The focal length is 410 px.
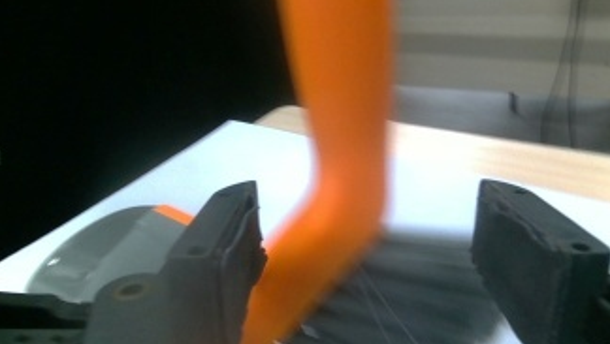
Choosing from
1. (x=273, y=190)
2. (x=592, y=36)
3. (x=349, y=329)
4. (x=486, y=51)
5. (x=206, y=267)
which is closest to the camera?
(x=206, y=267)

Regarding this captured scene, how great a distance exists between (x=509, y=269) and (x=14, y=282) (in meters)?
0.435

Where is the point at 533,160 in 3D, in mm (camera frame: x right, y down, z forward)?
(227, -11, 391)

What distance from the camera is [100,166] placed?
0.846m

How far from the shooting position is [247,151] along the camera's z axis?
19.86 inches

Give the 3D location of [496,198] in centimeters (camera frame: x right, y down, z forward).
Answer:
(4.4, 0.6, 9.1)

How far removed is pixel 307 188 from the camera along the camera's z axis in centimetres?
40.6

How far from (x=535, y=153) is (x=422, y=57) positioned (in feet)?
3.936

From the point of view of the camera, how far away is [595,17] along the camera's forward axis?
109.8 cm

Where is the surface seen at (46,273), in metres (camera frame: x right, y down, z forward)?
(-0.208, 0.082, 0.338)

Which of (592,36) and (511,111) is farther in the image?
(511,111)

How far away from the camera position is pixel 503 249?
86 mm

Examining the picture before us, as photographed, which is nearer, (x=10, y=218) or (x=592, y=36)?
(x=10, y=218)

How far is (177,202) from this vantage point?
0.442 m

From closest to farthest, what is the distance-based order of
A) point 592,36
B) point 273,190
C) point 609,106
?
point 273,190, point 592,36, point 609,106

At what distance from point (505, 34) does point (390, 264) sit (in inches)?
48.94

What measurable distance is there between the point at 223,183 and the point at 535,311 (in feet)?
1.318

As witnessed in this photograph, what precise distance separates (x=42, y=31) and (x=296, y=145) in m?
0.566

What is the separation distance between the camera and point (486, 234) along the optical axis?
0.094 meters

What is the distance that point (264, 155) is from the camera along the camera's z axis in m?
0.486

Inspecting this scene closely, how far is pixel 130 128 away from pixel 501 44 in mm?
1133

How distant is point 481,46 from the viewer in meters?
1.347

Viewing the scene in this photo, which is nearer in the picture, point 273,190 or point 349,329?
point 349,329
